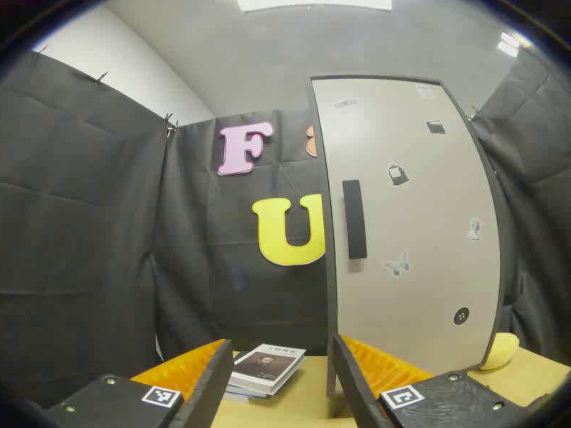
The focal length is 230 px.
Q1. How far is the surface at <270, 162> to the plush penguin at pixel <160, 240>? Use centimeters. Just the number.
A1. No plush penguin in view.

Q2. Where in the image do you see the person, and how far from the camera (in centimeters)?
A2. No person in view.

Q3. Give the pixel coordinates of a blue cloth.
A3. Blue cloth not visible.

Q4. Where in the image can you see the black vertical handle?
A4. <353, 219>

